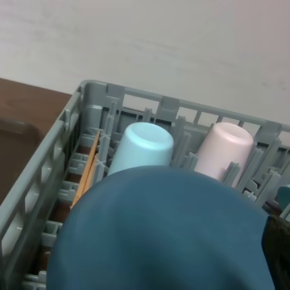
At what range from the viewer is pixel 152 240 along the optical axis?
0.539 ft

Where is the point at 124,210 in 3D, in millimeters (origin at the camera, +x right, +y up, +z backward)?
(-14, -45, -179)

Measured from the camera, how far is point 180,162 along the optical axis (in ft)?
1.470

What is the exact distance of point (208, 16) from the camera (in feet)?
1.716

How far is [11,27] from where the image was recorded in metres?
0.536

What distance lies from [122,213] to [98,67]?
0.466m

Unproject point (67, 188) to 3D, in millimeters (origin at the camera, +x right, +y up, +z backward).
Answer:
(-94, -53, -314)

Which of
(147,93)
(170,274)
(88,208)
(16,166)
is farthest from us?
(147,93)

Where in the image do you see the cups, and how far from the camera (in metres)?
[144, 149], 0.273 metres

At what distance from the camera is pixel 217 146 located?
0.352 m

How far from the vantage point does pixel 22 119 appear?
0.456 meters

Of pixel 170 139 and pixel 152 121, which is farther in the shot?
pixel 152 121

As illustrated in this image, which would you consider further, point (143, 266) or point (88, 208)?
point (88, 208)

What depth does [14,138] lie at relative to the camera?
1.305 feet

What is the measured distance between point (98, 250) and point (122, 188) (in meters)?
0.061

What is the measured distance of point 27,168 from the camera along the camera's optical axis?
208 mm

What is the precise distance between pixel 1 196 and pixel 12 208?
147 mm

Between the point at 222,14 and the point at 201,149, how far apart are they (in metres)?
0.309

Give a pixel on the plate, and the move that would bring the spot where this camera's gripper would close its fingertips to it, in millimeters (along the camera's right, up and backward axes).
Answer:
(164,234), offset (18, -24, -76)
